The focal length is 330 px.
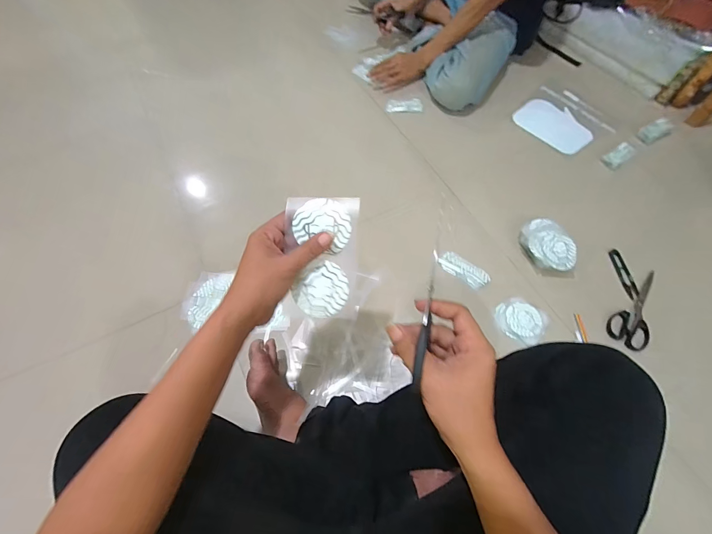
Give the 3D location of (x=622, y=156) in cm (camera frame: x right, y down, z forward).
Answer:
(67.2, -27.9, 84.5)

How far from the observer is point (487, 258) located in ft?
2.507

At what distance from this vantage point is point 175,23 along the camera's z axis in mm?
1786

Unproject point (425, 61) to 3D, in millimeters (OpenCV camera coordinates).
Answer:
(199, -590, 962)

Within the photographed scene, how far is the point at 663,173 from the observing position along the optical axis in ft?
2.930

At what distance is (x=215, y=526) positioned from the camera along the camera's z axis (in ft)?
1.273

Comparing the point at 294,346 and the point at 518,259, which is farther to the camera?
the point at 518,259

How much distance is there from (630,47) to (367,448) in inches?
53.21

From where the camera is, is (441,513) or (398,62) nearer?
(441,513)

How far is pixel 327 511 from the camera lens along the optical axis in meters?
0.437

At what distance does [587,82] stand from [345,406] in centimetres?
118.4

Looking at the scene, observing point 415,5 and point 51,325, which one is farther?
point 51,325

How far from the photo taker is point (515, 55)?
3.486 feet

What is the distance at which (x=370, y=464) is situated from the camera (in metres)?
0.478

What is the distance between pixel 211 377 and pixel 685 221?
3.856 ft

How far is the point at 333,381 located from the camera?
609 millimetres

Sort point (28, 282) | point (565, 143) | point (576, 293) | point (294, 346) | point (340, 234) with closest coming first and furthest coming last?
1. point (340, 234)
2. point (294, 346)
3. point (576, 293)
4. point (565, 143)
5. point (28, 282)

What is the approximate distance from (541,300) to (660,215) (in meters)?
0.527

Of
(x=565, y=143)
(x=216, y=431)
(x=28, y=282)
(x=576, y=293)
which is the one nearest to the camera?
(x=216, y=431)

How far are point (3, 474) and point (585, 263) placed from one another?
174.8 cm

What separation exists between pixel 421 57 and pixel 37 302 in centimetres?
183.0

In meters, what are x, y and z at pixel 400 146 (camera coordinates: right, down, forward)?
(0.122, -0.329, 0.913)

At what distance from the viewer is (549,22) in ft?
3.608
